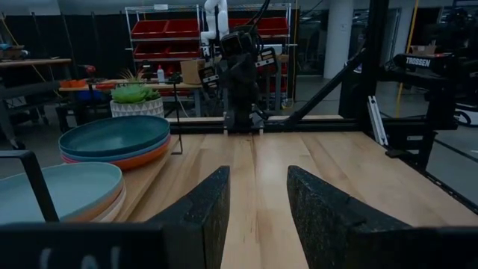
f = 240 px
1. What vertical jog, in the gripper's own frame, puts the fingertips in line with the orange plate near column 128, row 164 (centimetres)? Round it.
13 centimetres down.
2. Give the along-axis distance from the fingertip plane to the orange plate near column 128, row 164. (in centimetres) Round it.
27 centimetres.
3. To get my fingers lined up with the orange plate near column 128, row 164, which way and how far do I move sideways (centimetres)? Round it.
20 centimetres left.
